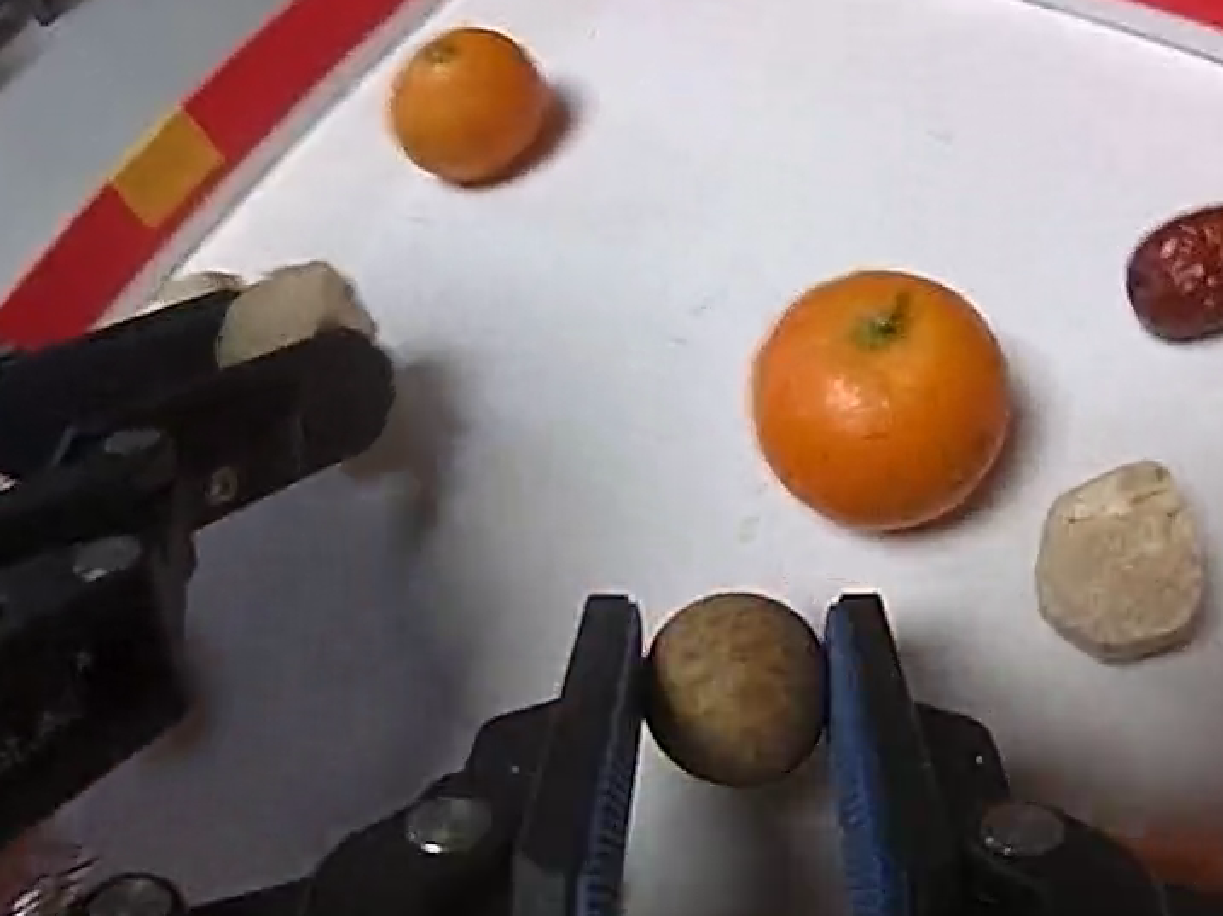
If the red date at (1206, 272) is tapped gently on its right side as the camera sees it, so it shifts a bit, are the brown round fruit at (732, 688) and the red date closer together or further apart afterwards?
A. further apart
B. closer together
B
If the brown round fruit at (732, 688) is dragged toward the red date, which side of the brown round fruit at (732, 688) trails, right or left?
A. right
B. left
B
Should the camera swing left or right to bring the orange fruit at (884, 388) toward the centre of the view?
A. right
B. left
A
